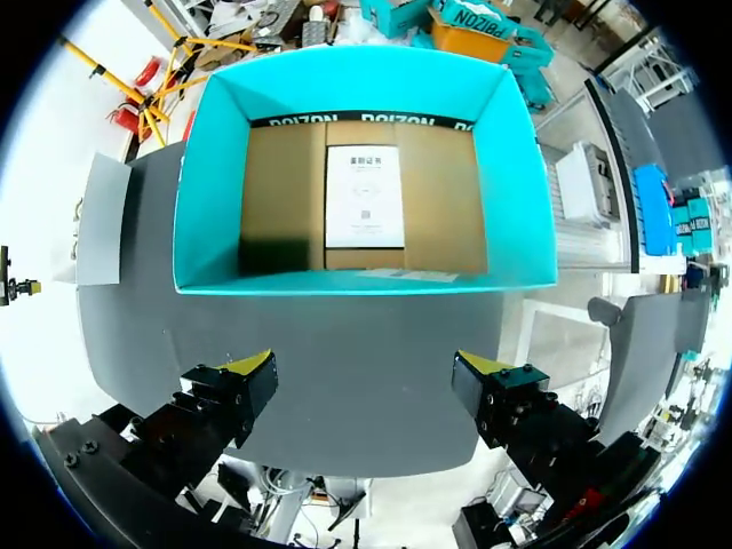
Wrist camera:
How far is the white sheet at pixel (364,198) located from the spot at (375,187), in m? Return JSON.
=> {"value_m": 0.025}
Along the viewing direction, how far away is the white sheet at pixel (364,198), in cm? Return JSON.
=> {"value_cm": 34.5}
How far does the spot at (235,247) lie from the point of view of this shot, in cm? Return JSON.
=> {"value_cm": 32.2}
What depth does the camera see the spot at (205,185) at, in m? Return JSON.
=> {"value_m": 0.237}
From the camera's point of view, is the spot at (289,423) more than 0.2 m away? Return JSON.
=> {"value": true}
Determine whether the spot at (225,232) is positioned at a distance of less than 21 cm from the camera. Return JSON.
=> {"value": false}
